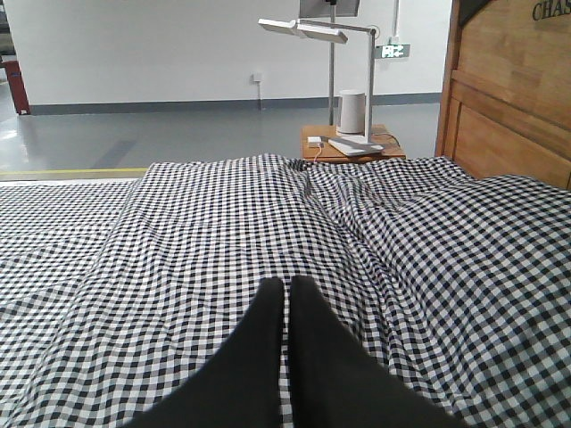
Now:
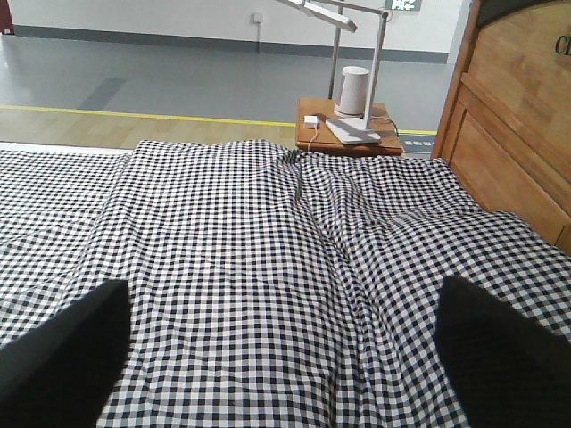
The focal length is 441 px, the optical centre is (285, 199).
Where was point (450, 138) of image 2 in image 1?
[449, 136]
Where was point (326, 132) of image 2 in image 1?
[330, 149]
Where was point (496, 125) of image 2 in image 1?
[491, 105]
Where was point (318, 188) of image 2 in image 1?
[327, 188]
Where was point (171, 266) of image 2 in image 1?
[188, 249]
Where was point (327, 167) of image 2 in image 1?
[334, 171]
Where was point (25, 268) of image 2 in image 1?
[45, 272]
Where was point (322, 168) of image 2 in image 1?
[329, 173]
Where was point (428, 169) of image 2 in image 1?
[433, 165]
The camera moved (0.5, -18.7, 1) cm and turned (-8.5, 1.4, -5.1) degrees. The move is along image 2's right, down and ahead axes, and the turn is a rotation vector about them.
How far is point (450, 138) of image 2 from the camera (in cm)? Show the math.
In image 1: (449, 136)
Lens distortion: small
With the camera's turn undone = (449, 136) rotated by (8.5, -1.4, 5.1) degrees = (450, 83)
Shift in y = 83 - 138 = -55 px
Pixels from centre = 83 - 199 = -116 px
Depth = (focal length * move down - pixels from centre * move ahead) / shift = (441 * (-18.7) - (-116) * 1) / (-55) = (-8246.7 - (-116)) / (-55) = -8130.7 / (-55) = 147.8 cm
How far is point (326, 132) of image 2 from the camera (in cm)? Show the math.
In image 1: (330, 149)
Lens distortion: small
With the camera's turn undone = (330, 149) rotated by (8.5, -1.4, 5.1) degrees = (328, 85)
Shift in y = 85 - 132 = -47 px
Pixels from centre = 85 - 199 = -114 px
Depth = (focal length * move down - pixels from centre * move ahead) / shift = (441 * (-18.7) - (-114) * 1) / (-47) = (-8246.7 - (-114)) / (-47) = -8132.7 / (-47) = 173.0 cm
